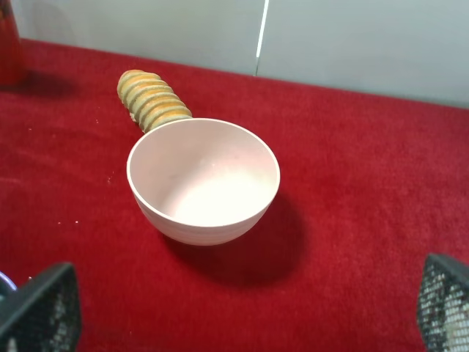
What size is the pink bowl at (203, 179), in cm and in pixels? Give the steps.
Real size ≈ 14.3 cm
Edge pixels: (141, 210), (268, 146)
Apparent size = sqrt((268 - 141)^2 + (210 - 146)^2) = 142 px
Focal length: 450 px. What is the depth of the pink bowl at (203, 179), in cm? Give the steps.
Distance from the camera = focal length * real size / apparent size = 450 * 14.3 / 142 = 45.3 cm
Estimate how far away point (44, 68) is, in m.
0.62
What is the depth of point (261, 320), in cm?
40.1
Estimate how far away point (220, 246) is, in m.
0.45
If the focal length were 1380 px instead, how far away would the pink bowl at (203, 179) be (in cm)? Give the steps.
Distance from the camera = focal length * real size / apparent size = 1380 * 14.3 / 142 = 139.0 cm
